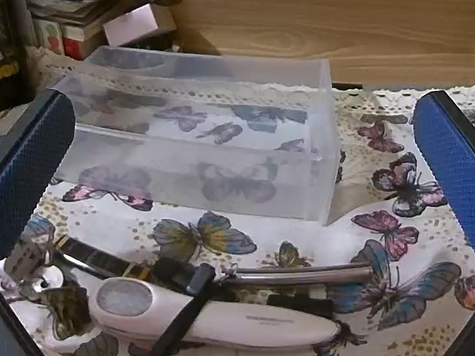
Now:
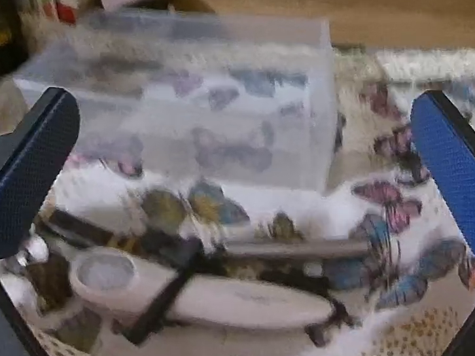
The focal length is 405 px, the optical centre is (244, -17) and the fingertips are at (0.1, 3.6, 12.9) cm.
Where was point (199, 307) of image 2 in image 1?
[212, 330]
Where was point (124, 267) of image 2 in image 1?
[141, 293]
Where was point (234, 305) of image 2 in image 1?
[245, 327]
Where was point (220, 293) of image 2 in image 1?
[232, 316]
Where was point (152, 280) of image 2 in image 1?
[168, 305]
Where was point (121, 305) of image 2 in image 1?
[138, 329]
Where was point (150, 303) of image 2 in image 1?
[166, 327]
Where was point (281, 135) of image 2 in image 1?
[284, 169]
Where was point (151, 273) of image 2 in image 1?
[166, 299]
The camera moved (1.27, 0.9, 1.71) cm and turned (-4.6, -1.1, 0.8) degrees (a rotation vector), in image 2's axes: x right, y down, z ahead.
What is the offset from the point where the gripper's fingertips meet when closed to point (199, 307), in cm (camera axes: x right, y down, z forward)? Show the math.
Same point in image 1: (212, 330)
Lens distortion: too large to triangulate
Estimated depth ≈ 16.4 cm
Right of the camera ≈ -2.4 cm
Down from the camera ≈ 17.4 cm
Offset = (right, down, depth) - fingertips = (-2.4, 17.4, 16.4) - (0.1, 3.6, 12.9) = (-2.5, 13.8, 3.5) cm
Between the fingers? no
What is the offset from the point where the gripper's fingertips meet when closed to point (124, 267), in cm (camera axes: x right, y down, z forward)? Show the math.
Same point in image 1: (141, 293)
Lens distortion: noticeable, but triangulation still works here
Corrected for the turn = (141, 293) rotated by (4.6, 1.1, -0.8) degrees = (159, 244)
Disparity in x = 159 - 124 = 35 px
Pixels from centre = 159 - 244 = -85 px
Depth = (focal length · move right - pixels from centre · move ahead) / disparity = (405 · 1.27 - (-85) · 1.71) / 35 = (514.35 - (-145.35)) / 35 = 659.7 / 35 = 18.8 cm
Right of the camera ≈ -7.1 cm
Down from the camera ≈ 16.8 cm
Offset = (right, down, depth) - fingertips = (-7.1, 16.8, 18.8) - (0.1, 3.6, 12.9) = (-7.2, 13.2, 5.9) cm
Between the fingers? no
